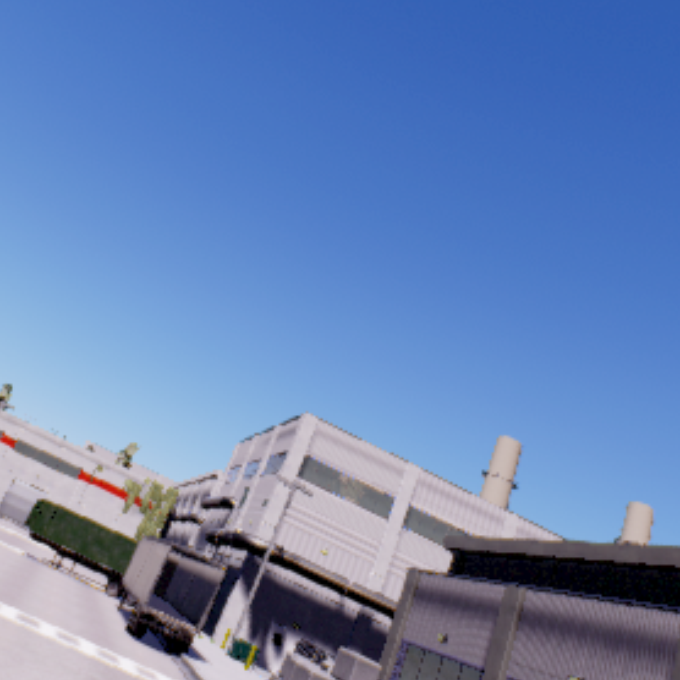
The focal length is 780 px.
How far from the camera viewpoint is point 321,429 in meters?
55.8

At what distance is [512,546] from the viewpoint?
42.9 m

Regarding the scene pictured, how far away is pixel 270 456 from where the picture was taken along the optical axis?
202 ft

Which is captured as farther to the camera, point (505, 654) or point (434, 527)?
point (434, 527)

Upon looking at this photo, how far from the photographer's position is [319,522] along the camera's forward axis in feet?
179

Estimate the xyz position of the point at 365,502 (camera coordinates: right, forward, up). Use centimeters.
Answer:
(155, 5592, -1033)

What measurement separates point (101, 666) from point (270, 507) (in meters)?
29.0

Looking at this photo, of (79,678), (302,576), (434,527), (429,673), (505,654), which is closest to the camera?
(79,678)

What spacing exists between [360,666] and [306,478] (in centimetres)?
2641

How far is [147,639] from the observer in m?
38.4

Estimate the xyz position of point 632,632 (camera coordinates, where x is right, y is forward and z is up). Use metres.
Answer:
(7.05, 21.01, -6.81)

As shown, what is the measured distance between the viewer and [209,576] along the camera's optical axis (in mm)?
39815

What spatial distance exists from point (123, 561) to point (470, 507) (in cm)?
2392

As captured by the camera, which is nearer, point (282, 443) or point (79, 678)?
point (79, 678)

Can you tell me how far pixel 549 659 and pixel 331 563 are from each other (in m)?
31.8

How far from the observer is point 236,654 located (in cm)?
4637

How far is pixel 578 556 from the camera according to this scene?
3736cm

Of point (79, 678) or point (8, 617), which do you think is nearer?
point (79, 678)

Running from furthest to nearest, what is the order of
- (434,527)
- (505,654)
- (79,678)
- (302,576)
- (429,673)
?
(434,527) > (302,576) > (429,673) > (505,654) > (79,678)

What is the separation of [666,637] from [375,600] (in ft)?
115

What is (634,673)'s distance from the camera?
20401 millimetres

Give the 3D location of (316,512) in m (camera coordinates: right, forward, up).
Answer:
(-1.72, 54.61, -10.74)

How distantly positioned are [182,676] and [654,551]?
18554 millimetres
